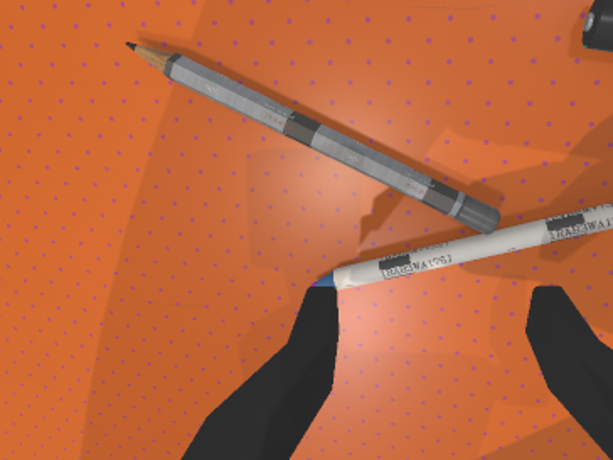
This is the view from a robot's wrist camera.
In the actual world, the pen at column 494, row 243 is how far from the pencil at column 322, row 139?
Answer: 2.7 inches
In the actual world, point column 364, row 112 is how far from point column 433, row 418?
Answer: 5.2 inches
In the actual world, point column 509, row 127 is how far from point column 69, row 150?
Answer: 6.6 inches
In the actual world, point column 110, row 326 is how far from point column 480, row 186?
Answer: 6.9 inches
